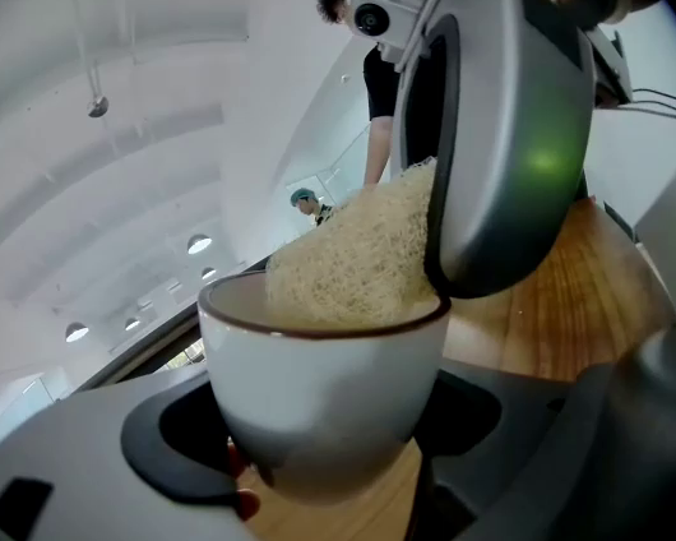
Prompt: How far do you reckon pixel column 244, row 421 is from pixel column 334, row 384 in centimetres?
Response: Somewhere around 4.5cm.

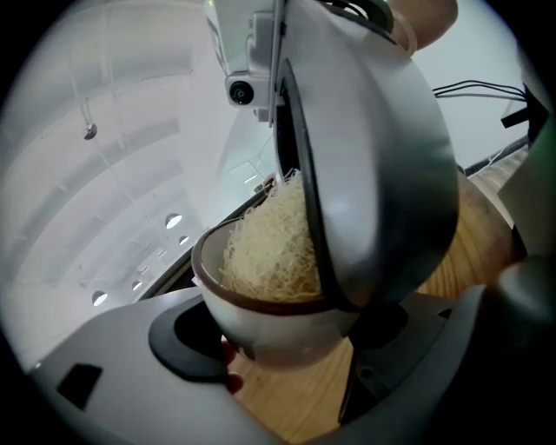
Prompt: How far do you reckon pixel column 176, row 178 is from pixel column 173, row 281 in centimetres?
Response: Somewhere around 426.5cm.

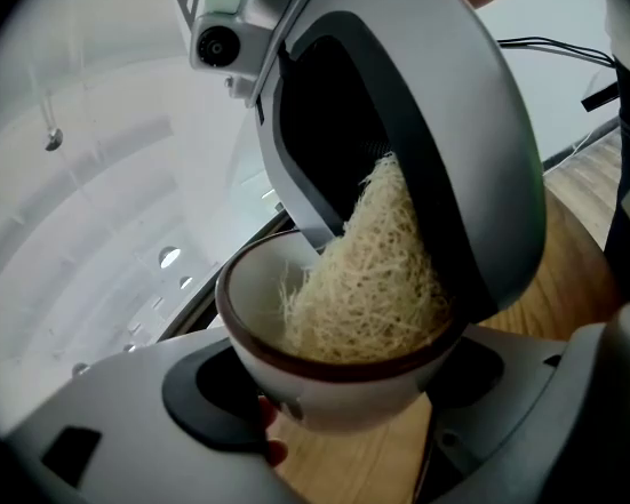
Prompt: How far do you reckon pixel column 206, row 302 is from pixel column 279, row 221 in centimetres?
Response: Somewhere around 35.4cm.

